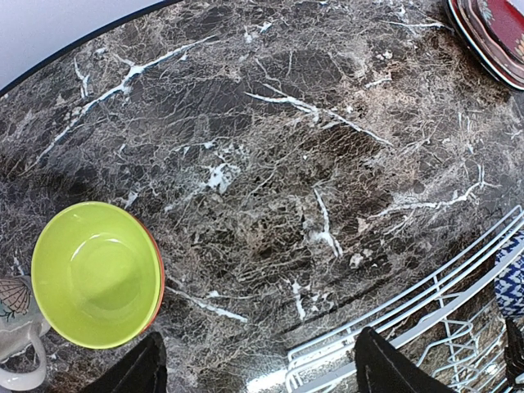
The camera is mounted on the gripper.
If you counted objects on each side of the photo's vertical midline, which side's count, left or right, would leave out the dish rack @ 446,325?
Left.
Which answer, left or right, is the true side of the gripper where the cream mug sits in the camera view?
Left.
